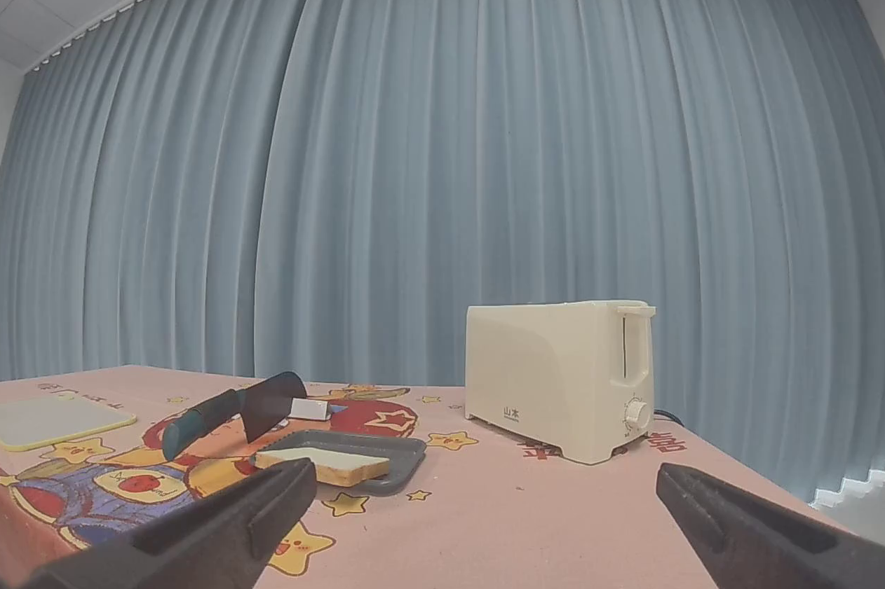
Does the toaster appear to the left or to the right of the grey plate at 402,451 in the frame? Right
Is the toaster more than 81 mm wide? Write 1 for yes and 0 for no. 1
